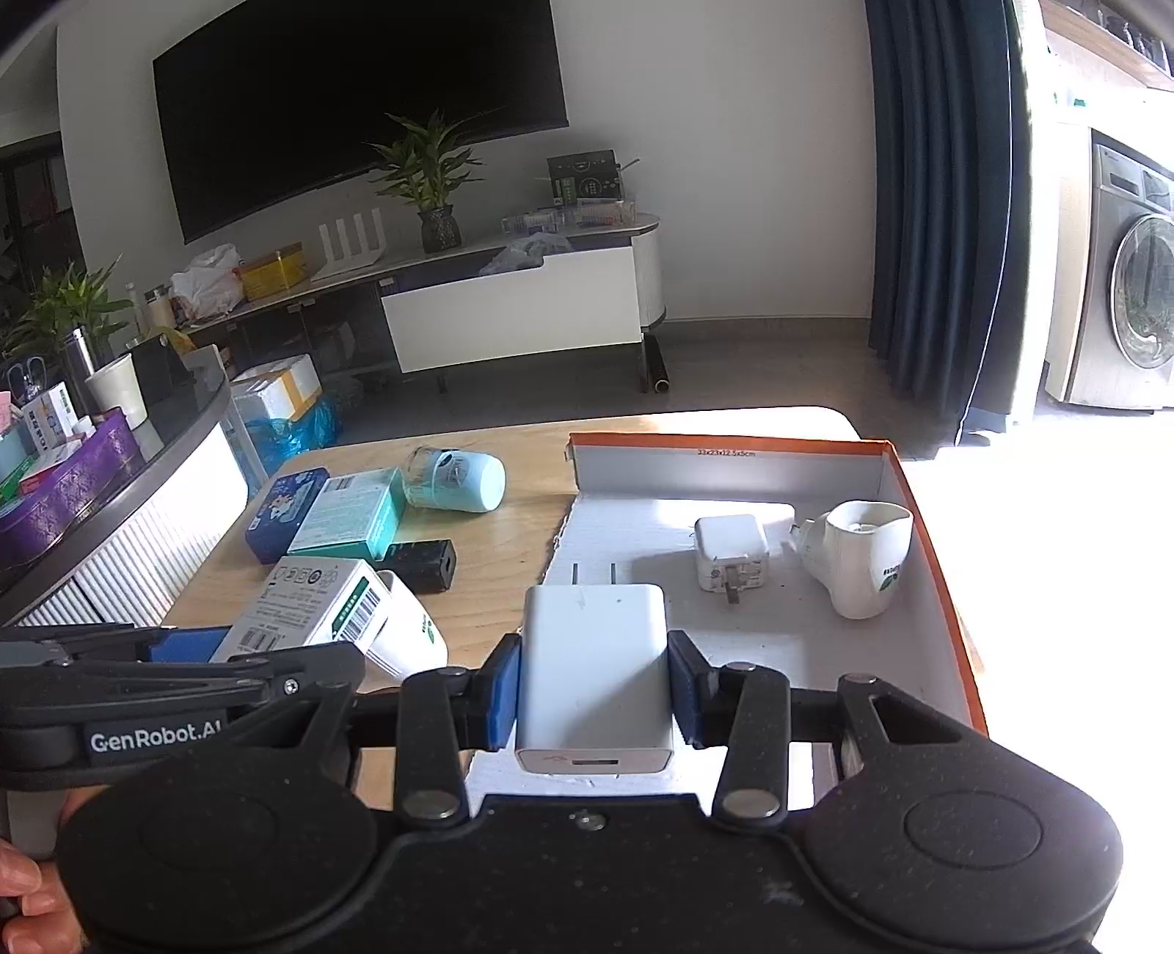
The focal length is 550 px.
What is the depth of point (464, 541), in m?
0.382
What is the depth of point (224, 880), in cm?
3.6
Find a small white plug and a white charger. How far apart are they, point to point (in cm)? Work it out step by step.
Small white plug: pixel (734, 554), depth ≈ 29.3 cm
White charger: pixel (595, 660), depth ≈ 12.1 cm
Difference in the image plane ≈ 7.8 cm
Depth difference = 29.3 - 12.1 = 17.2 cm
Distance = sqrt(difference in the image plane^2 + depth difference^2) = sqrt(7.8^2 + 17.2^2) = 18.9 cm
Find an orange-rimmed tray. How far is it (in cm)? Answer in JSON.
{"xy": [932, 558], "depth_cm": 24.6}
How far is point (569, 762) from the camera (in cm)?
11.1
